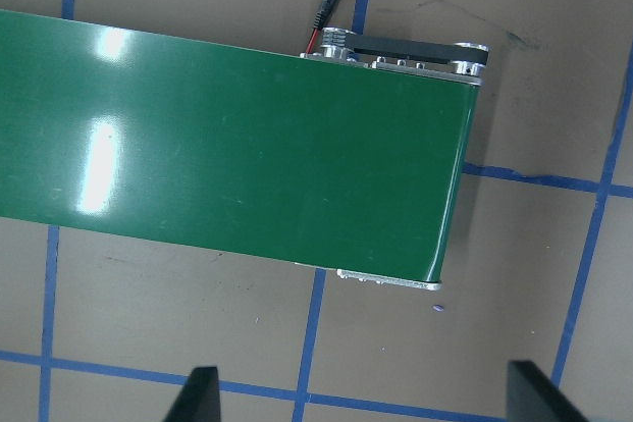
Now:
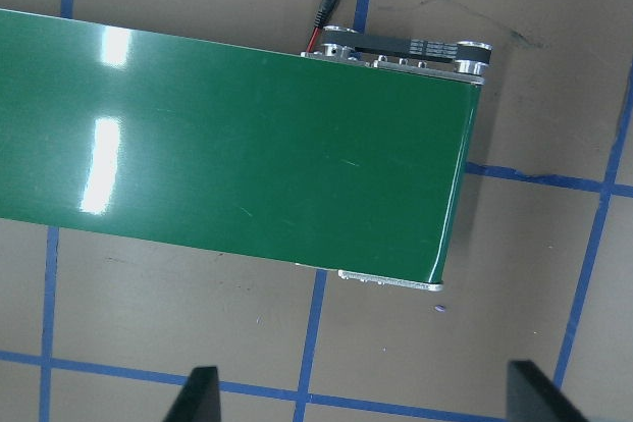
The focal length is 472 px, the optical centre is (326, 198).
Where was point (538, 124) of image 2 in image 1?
[535, 125]
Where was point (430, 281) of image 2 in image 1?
[428, 280]
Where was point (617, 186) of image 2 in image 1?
[613, 186]
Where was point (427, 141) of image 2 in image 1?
[425, 141]
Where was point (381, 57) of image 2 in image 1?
[380, 58]
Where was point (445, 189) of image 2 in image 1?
[444, 188]
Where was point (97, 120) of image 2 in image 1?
[95, 119]
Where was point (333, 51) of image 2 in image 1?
[332, 52]
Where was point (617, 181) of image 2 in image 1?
[613, 182]
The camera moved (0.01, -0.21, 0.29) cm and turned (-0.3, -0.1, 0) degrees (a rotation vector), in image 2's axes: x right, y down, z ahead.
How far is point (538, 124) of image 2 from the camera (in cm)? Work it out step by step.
In image 1: (535, 125)
Lens distortion: small
Corrected for the turn = (535, 125) rotated by (0.3, 0.1, 0) degrees = (536, 122)
Disparity in x = 536 - 538 = -2 px, too small to triangulate
Depth by eye: about 40.6 cm
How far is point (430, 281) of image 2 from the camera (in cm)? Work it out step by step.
In image 1: (428, 280)
Lens distortion: small
Corrected for the turn = (428, 280) rotated by (0.3, 0.1, 0) degrees = (429, 277)
Disparity in y = 277 - 281 = -4 px, too small to triangulate
Depth by eye: about 35.4 cm
